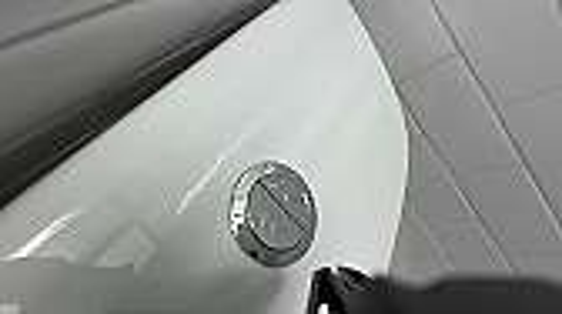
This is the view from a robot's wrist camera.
In the depth comparison of pixel (540, 48) and pixel (436, 98), the closer one is pixel (540, 48).
In camera coordinates, pixel (496, 51) has a depth of 0.305 metres.
Pixel (476, 141) sits 0.367 metres from the camera.
